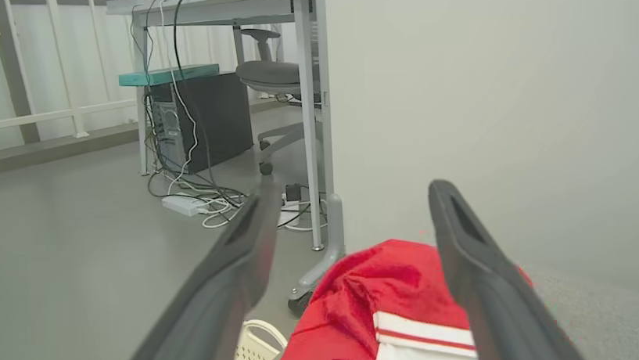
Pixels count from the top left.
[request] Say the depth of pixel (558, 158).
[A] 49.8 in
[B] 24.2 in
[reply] [B] 24.2 in
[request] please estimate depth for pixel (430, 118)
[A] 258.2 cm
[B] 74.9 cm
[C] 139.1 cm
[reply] [B] 74.9 cm
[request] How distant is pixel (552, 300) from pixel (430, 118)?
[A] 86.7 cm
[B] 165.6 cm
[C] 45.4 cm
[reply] [C] 45.4 cm
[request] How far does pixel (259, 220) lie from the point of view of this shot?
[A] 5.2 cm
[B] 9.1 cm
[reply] [B] 9.1 cm
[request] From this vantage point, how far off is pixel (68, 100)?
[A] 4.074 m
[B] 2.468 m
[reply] [B] 2.468 m
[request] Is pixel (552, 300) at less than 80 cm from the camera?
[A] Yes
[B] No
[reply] [A] Yes
